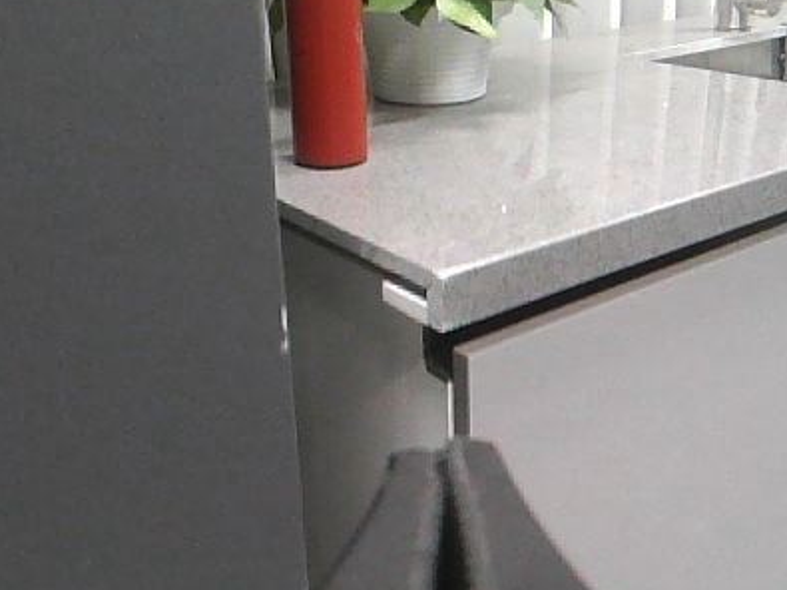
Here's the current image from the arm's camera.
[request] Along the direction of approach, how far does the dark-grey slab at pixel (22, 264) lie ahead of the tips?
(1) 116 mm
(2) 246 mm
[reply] 2
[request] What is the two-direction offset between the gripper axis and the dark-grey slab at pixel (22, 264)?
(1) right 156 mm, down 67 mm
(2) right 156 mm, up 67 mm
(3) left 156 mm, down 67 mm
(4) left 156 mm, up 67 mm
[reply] 3
